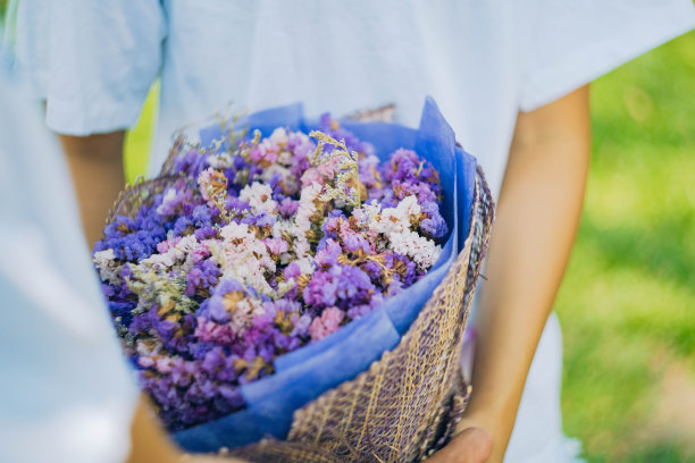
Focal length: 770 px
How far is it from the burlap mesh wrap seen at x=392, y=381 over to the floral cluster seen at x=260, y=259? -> The distance from the burlap mesh wrap seen at x=392, y=381 to the floral cluster seen at x=260, y=259 is 130 millimetres.
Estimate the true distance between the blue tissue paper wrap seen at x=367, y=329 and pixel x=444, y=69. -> From the blue tissue paper wrap seen at x=367, y=329 to pixel x=444, y=69 it is 383 millimetres.
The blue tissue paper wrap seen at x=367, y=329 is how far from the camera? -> From the lens, the blue tissue paper wrap seen at x=367, y=329 is about 497 millimetres away.
